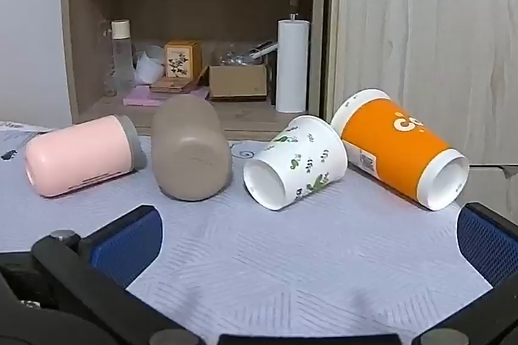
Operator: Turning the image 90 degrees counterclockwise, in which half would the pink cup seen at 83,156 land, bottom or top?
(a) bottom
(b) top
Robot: (a) bottom
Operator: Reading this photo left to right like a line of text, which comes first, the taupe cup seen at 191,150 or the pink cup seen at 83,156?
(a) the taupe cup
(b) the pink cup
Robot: (b) the pink cup
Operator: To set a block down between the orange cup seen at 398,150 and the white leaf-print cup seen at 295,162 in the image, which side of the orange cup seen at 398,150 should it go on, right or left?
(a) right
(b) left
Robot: (b) left
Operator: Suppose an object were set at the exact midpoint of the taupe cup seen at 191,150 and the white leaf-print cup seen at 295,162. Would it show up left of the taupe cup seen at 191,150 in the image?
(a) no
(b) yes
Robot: (a) no
